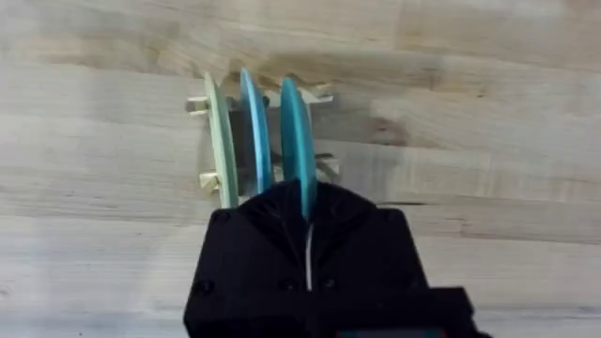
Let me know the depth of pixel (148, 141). 309 mm, roughly.
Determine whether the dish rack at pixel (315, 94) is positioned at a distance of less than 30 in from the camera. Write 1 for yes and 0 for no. 1
